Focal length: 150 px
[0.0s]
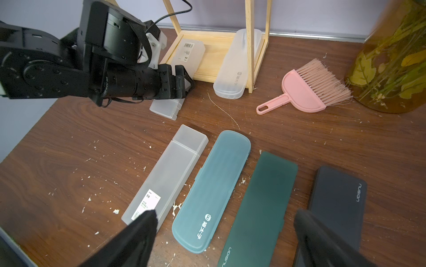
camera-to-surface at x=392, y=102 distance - 287 mm
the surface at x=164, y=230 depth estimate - 290 mm
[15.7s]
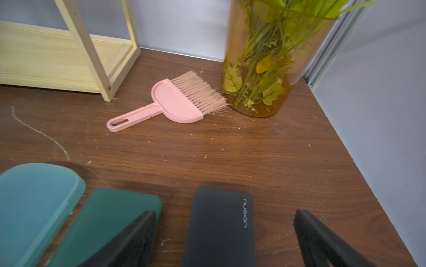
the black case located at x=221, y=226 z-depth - 159 mm
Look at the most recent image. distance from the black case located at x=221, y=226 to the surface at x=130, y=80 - 322 mm
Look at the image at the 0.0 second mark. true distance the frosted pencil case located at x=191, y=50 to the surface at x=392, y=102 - 477 mm
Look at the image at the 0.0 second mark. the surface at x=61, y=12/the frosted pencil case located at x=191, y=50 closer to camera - the frosted pencil case located at x=191, y=50
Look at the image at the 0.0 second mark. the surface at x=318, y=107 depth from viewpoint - 330 mm
